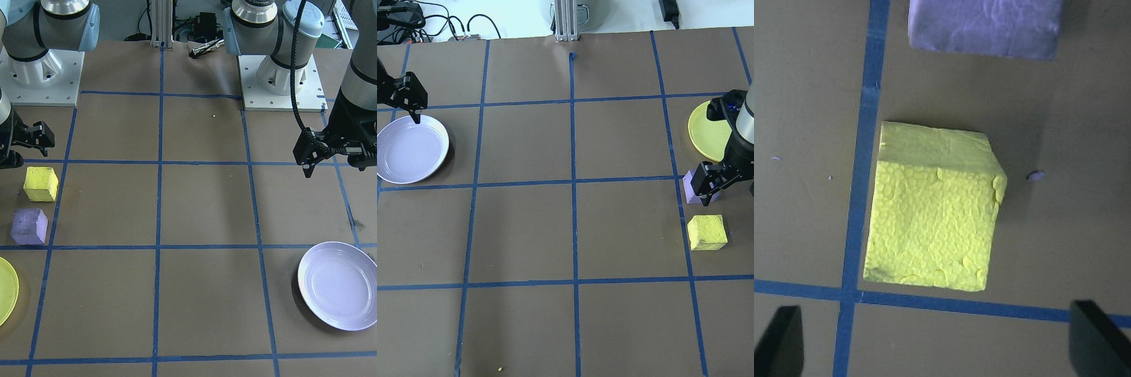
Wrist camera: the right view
<question>10 cm wide hole, the yellow block near 931,211 pass or not
A: No B: Yes</question>
<answer>B</answer>
<question>What depth does the camera see the yellow block near 931,211 at?
A: 35 cm B: 11 cm C: 19 cm</question>
<answer>C</answer>
<question>Determine the length of the yellow block near 931,211.
A: 8 cm B: 4 cm</question>
<answer>A</answer>
